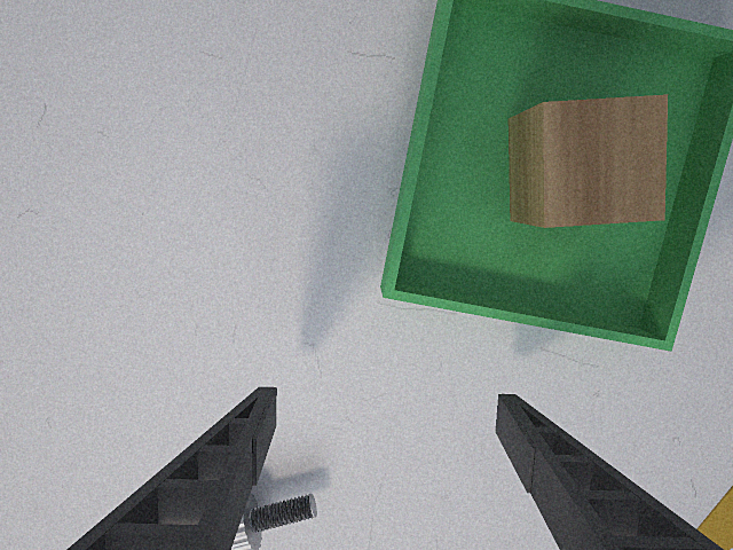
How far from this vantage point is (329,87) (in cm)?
16.8

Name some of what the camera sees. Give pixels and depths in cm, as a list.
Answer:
- bolt (270, 518): 17.6 cm
- tray (473, 171): 17.0 cm
- block (589, 162): 13.9 cm

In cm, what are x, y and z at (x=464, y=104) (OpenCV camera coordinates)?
(3.0, -5.3, 16.7)

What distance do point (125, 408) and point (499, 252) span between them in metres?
0.136

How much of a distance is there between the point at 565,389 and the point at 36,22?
20.6 cm

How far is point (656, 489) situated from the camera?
191mm

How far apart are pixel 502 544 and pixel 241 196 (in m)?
0.152

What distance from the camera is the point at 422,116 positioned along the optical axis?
0.152 m

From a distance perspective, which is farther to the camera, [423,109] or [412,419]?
[412,419]

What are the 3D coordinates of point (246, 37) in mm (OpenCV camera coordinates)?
(-37, -73, 166)

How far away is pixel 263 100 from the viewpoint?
0.169 meters

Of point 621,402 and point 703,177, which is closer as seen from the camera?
point 703,177

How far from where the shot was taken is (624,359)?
7.24 inches

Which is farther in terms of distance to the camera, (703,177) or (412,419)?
(412,419)

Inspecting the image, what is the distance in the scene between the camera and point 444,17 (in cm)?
14.8

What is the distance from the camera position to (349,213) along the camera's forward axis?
0.174 meters

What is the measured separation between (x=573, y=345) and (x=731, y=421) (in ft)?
0.208

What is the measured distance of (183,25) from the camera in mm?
165
